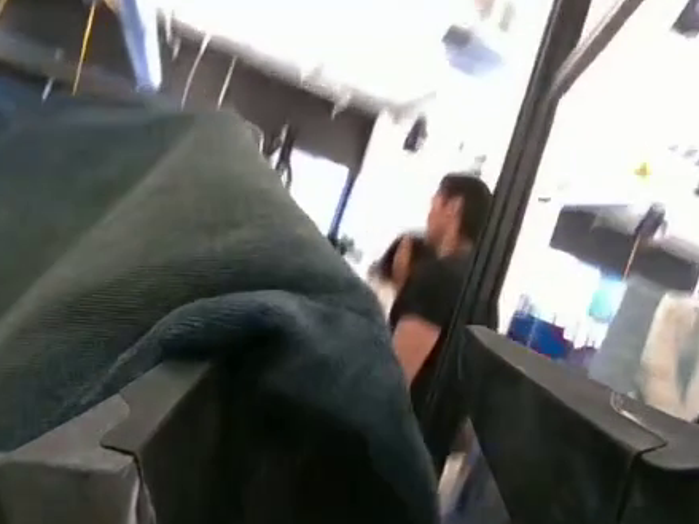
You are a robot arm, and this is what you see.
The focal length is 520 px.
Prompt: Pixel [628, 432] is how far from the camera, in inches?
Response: Depth: 2.6 inches.

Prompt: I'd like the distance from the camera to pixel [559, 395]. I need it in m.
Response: 0.076 metres or so.

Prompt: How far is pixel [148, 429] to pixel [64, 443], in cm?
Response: Estimated: 1.0 centimetres.

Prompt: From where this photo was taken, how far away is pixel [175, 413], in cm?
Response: It's 6.8 centimetres away.

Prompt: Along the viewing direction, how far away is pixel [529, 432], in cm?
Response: Its depth is about 8.2 centimetres.

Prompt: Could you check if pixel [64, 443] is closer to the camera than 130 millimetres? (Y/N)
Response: Y.

